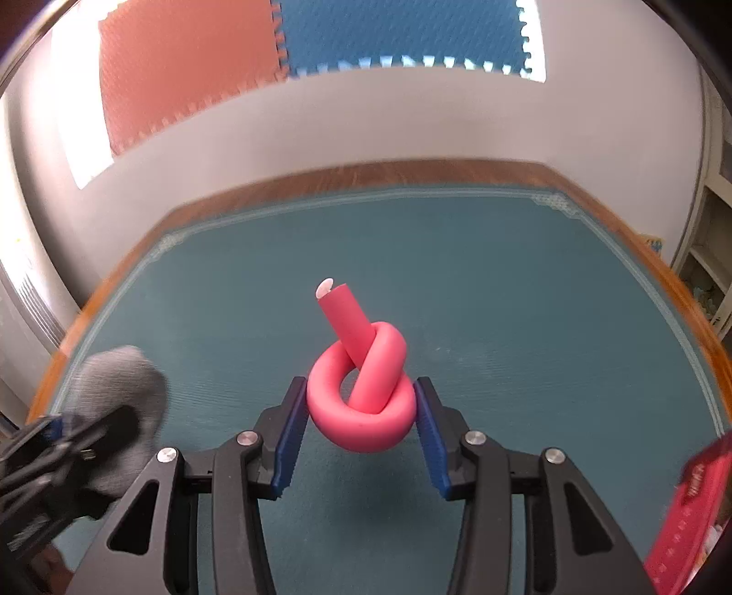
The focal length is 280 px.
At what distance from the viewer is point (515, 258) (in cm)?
24.8

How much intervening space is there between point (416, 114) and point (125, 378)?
25.42 inches

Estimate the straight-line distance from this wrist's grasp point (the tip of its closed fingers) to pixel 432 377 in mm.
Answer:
61

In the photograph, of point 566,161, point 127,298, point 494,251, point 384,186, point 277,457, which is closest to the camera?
point 277,457

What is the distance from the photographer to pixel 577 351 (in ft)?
0.531

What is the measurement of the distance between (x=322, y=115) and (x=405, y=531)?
2.189 ft

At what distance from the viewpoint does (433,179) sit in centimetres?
43.5

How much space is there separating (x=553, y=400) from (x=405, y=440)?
0.099 meters

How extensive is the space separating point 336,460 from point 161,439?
0.441ft

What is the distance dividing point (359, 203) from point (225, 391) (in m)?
0.307

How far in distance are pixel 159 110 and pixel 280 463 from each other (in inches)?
33.06

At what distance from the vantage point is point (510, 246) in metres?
0.263

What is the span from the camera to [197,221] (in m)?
0.455

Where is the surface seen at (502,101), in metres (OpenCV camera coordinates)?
(0.318, -0.471, 0.438)

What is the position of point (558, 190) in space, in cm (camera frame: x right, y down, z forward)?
(35.9, -22.0, 38.1)

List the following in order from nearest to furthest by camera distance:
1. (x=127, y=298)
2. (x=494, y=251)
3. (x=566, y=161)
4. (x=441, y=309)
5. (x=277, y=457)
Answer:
(x=277, y=457) < (x=441, y=309) < (x=494, y=251) < (x=127, y=298) < (x=566, y=161)

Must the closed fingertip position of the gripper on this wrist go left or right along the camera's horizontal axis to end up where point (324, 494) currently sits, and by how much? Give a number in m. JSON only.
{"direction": "left", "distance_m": 0.020}

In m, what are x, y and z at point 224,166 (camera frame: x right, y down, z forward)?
(-0.330, -0.353, 0.562)

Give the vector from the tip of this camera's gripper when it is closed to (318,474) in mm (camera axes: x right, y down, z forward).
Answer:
(-24, 53, 6)

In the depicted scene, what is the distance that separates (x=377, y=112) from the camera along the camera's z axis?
1.613ft

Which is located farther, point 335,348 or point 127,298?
point 127,298

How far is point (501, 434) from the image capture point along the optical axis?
0.135 meters

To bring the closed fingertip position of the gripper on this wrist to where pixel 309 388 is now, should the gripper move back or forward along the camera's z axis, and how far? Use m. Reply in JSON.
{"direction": "back", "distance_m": 0.022}

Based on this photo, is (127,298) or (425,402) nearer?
(425,402)

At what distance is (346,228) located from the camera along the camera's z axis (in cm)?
32.8

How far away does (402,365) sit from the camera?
115 mm

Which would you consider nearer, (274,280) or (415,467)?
(415,467)
